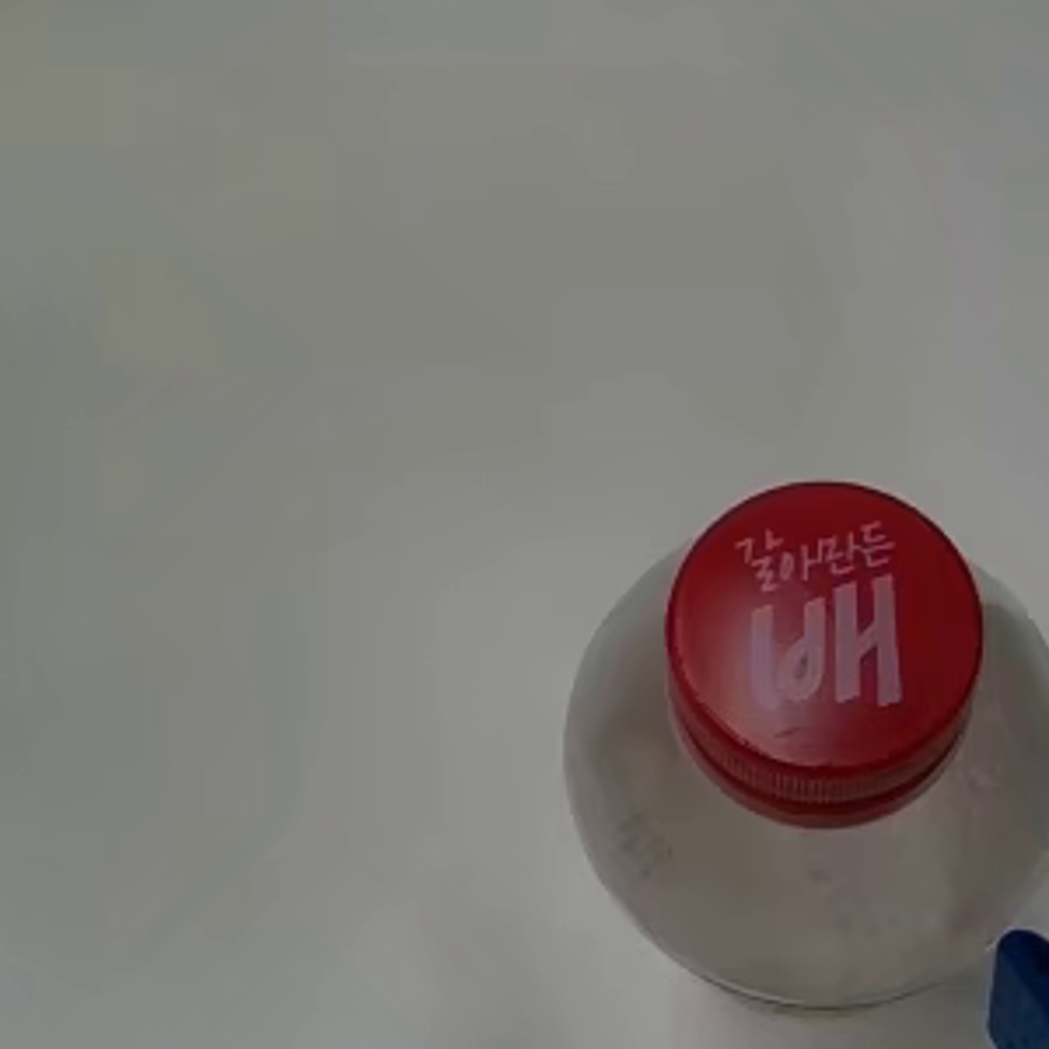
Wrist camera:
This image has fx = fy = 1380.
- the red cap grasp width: 29 millimetres
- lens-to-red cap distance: 129 millimetres
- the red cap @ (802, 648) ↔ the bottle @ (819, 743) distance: 9 millimetres
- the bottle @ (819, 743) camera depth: 126 millimetres
